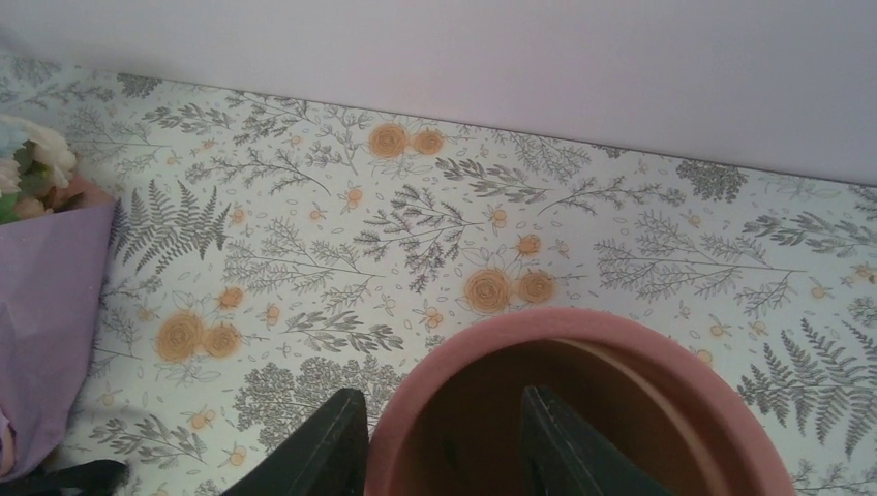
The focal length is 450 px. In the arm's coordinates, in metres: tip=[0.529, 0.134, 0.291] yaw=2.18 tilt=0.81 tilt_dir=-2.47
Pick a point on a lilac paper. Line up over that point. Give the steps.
Lilac paper: at (53, 245)
Going straight down, the gripper lands at: (478, 419)
Error right in the image ~ -0.350 m
Error up in the image ~ 0.132 m
Image right, in the arm's axes = (cos(yaw), sin(yaw)) = (cos(2.18), sin(2.18)) = (-0.572, 0.820)
Image up, in the arm's axes = (-sin(yaw), cos(yaw)) = (-0.820, -0.572)
Move = error right * image right + error up * image up = -0.350 * (-0.572, 0.820) + 0.132 * (-0.820, -0.572) = (0.092, -0.363) m
Target = tip + move = (0.529, 0.134) + (0.092, -0.363) = (0.621, -0.229) m
Distance to move = sqrt(0.092**2 + (-0.363)**2) = 0.374 m
Lined up before the move (within 0.02 m)? 0.374 >= 0.02, so no
